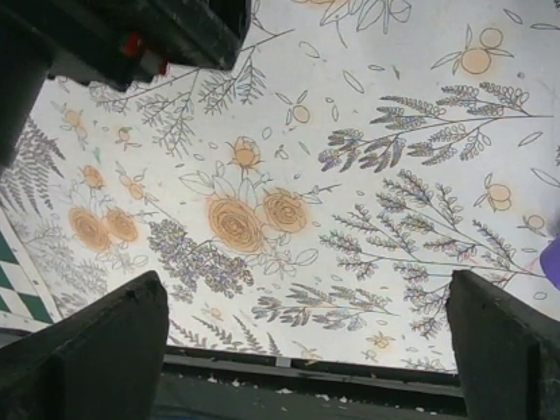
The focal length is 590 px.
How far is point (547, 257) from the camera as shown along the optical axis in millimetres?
233

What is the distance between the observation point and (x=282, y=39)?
0.871 ft

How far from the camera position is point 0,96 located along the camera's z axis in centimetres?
17.9

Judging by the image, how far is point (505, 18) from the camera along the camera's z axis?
21.0 centimetres

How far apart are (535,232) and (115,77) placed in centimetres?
18.4

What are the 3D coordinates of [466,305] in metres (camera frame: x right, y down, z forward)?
(0.043, 0.022, 0.131)

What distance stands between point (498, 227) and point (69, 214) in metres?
0.319

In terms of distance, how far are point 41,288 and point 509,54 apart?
46.5 centimetres

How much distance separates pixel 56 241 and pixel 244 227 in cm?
20.7

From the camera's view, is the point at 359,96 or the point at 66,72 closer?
the point at 66,72

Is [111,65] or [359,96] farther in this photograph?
[359,96]

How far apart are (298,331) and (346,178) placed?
5.18 inches

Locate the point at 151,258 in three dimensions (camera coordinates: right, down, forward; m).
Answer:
(-0.091, 0.035, 0.422)

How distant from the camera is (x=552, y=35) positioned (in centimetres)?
20.5

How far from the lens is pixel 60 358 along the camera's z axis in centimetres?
8.9

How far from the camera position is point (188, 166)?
347 millimetres

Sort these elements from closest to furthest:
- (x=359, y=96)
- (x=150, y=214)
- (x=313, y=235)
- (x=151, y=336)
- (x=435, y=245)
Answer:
(x=151, y=336)
(x=359, y=96)
(x=435, y=245)
(x=313, y=235)
(x=150, y=214)

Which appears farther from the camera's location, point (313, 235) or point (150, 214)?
point (150, 214)

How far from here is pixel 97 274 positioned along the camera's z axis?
47.7 centimetres

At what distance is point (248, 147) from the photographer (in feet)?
1.028

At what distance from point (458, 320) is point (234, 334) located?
11.78 inches

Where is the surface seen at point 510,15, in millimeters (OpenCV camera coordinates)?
(85, -71, 208)

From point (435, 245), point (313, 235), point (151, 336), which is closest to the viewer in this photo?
point (151, 336)
